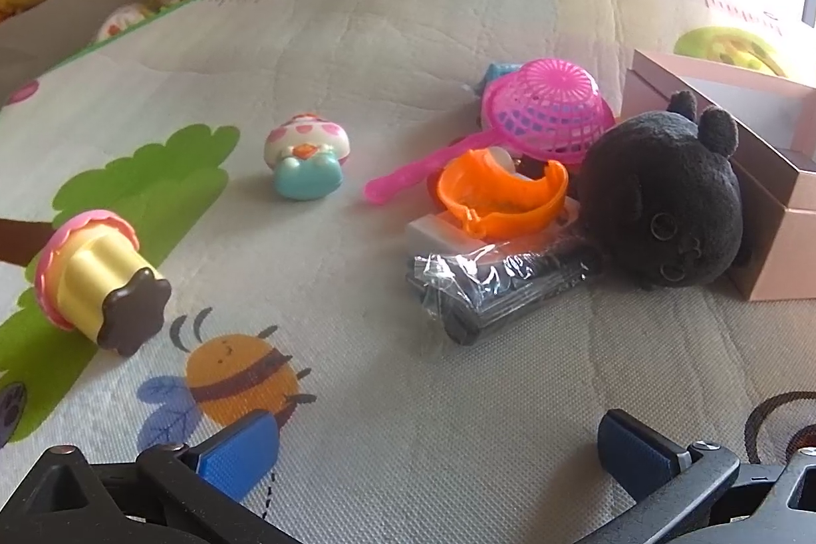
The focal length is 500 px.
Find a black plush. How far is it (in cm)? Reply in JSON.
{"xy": [662, 209], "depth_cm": 16.6}
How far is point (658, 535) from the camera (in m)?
0.065
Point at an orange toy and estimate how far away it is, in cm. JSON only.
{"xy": [502, 189], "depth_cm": 21.4}
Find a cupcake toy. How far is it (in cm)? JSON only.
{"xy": [97, 282], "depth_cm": 15.4}
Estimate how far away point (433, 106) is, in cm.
35.9
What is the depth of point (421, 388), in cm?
16.7
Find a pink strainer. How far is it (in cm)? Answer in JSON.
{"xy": [541, 110], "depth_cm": 25.2}
